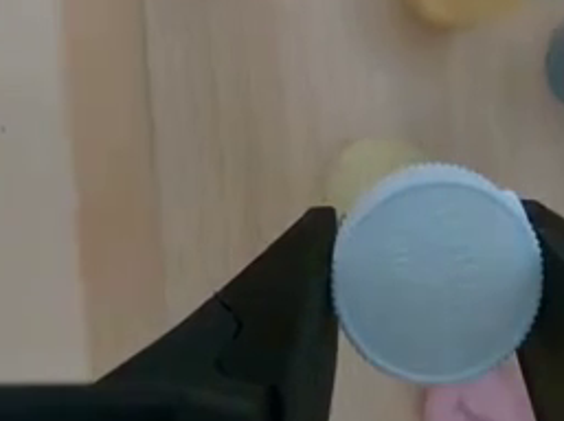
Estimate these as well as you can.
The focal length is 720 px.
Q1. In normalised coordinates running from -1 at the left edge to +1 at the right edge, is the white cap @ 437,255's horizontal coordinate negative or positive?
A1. positive

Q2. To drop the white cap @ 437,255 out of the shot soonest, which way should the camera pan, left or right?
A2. left

